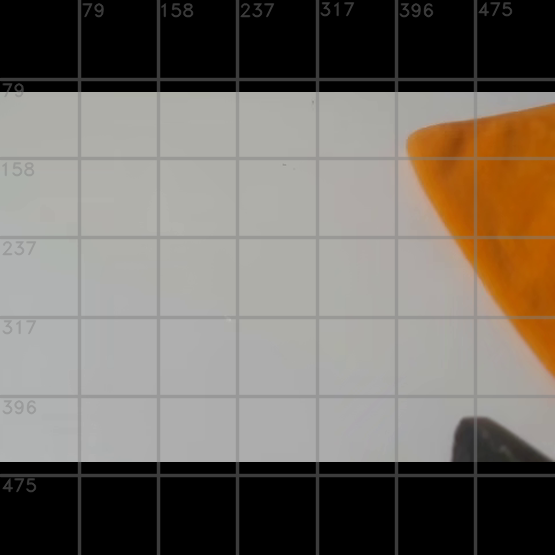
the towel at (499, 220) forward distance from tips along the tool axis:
344 mm.
